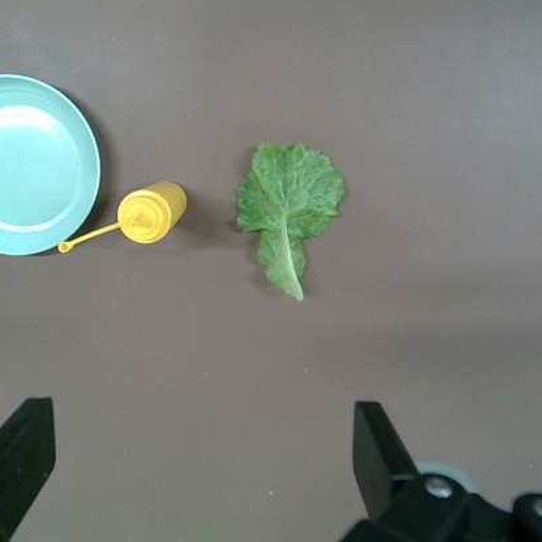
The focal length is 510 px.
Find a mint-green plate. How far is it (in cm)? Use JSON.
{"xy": [11, 161], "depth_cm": 58.0}
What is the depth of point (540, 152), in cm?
56.9
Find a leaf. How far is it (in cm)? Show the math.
Position in the image: (290, 194)
Edges: (261, 264), (310, 149)
Size in the image = sqrt((310 - 261)**2 + (264 - 149)**2) = 125 px
Real size ~ 14.0 cm
Distance from the camera = focal length * real size / size in the image = 510 * 14.0 / 125 = 57.1 cm
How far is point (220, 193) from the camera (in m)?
0.586
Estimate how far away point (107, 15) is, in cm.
55.9
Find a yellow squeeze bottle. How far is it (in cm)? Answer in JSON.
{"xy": [150, 210], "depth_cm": 43.7}
